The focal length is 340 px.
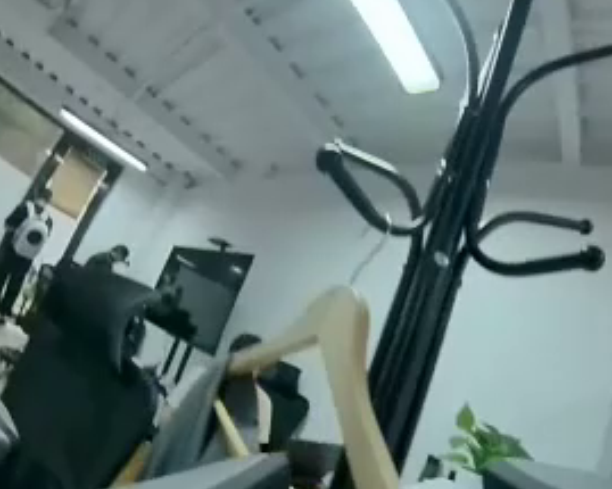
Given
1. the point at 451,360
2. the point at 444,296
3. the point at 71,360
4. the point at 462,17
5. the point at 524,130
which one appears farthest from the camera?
the point at 524,130

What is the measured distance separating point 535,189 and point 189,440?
1926 mm

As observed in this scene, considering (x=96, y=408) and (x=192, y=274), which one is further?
(x=192, y=274)

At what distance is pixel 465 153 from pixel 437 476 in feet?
4.661

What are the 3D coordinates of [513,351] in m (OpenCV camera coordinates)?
(0.896, 0.458, 1.265)

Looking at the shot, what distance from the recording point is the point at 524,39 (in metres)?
1.314

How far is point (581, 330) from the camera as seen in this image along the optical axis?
1.109m

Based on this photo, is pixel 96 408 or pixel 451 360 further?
pixel 451 360

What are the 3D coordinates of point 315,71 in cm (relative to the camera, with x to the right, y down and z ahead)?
(2.9, -114.1, 220.9)

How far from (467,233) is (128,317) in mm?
534

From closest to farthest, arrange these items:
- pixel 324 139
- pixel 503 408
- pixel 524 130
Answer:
pixel 503 408, pixel 524 130, pixel 324 139

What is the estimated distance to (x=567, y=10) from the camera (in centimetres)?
96.4

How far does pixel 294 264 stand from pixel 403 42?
1.644 metres

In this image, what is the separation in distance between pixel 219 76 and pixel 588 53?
281.4 cm

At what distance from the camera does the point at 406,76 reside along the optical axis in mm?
1420

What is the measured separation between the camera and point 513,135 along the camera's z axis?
1.806m

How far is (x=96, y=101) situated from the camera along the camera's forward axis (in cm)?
393.9

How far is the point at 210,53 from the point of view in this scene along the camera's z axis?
2.482m

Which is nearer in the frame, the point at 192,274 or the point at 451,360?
the point at 451,360

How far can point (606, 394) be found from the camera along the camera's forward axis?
924 millimetres

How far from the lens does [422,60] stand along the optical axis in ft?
4.285

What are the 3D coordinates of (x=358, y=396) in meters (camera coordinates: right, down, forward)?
(0.029, 0.090, 0.189)

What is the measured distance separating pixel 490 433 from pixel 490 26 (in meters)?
1.718
